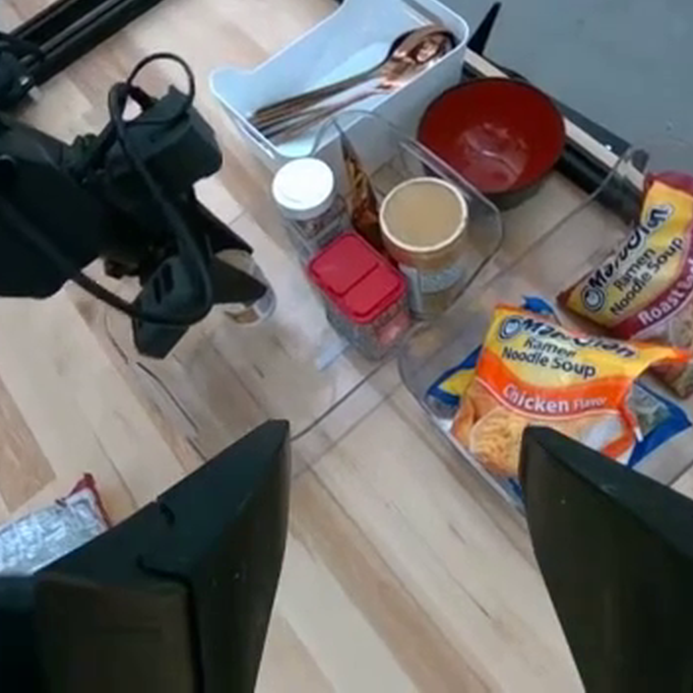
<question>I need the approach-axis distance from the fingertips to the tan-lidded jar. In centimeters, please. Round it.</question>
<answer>33 cm along the approach axis.</answer>
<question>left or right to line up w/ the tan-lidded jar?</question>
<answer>I'd say right.</answer>
